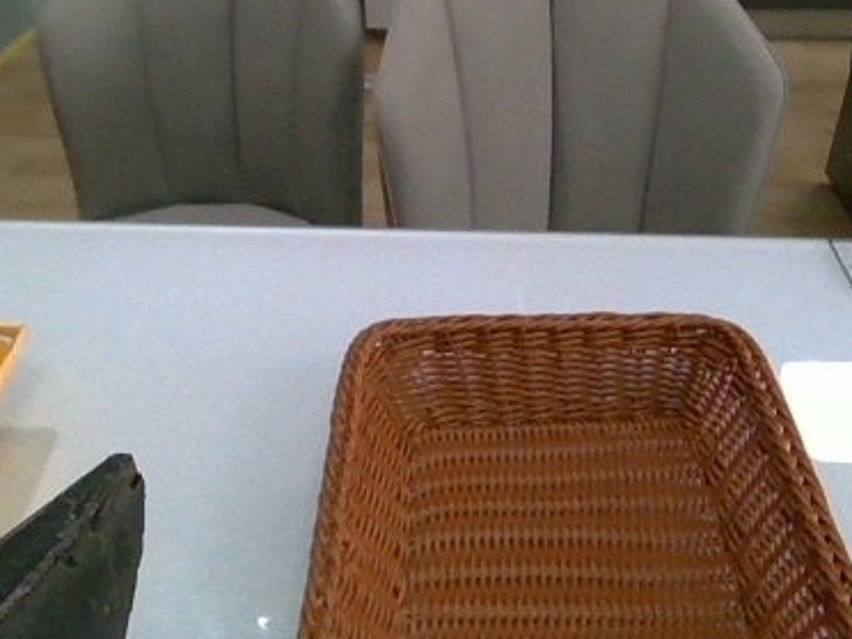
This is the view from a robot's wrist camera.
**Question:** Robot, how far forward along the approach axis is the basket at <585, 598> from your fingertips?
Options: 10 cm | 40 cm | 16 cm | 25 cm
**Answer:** 25 cm

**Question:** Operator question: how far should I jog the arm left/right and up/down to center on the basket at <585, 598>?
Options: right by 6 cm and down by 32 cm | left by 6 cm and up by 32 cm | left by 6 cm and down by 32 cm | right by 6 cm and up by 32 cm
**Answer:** right by 6 cm and down by 32 cm

